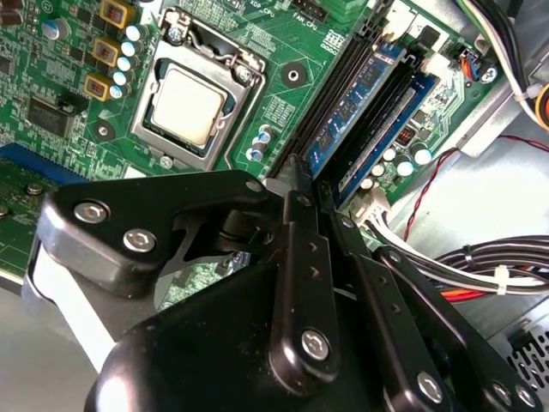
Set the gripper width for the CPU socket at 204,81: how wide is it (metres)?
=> 0.050 metres
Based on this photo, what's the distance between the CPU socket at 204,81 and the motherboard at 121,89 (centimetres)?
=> 4.2 centimetres
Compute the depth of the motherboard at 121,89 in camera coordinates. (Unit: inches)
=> 6.5 inches
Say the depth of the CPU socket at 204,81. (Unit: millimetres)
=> 159 millimetres
